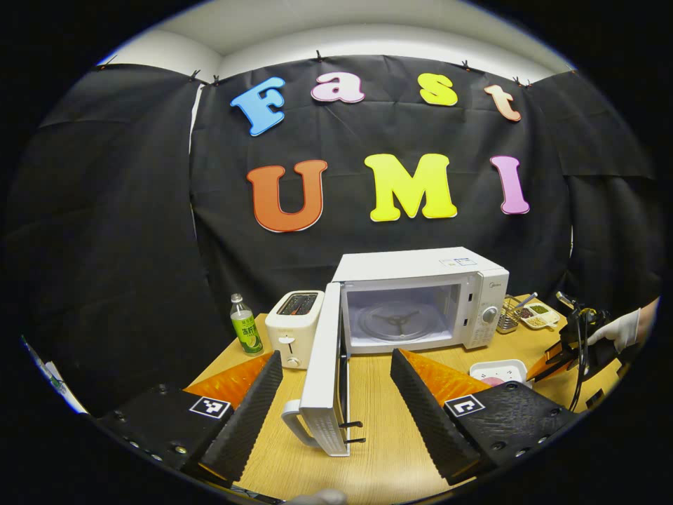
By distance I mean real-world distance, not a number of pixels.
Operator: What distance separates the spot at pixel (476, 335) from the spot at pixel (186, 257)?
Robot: 96.5 centimeters
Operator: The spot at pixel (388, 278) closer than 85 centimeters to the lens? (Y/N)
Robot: Y
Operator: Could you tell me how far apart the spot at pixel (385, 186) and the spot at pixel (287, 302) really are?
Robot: 55.9 centimeters
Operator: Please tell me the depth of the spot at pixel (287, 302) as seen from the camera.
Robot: 54.1 centimeters
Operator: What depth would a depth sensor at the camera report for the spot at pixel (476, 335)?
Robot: 42.6 centimeters
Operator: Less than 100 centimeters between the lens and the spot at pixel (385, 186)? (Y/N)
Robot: Y
